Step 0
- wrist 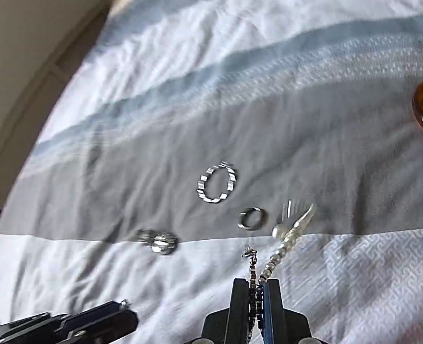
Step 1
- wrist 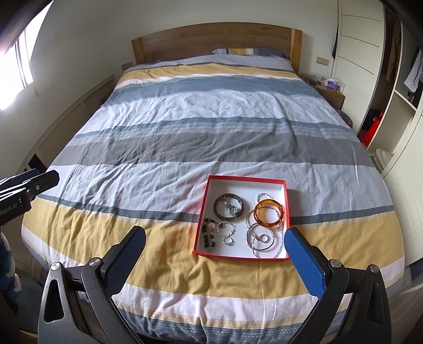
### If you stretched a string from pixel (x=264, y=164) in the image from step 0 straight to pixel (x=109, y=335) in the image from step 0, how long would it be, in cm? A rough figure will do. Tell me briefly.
About 19cm.

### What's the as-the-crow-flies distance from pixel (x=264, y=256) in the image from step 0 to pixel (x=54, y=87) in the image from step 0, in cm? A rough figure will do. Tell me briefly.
Estimated: 162cm.

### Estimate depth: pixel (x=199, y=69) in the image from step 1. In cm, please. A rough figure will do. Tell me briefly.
114cm, roughly.

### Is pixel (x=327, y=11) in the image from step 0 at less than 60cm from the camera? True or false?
True

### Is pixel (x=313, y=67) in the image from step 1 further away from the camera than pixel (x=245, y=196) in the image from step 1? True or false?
True

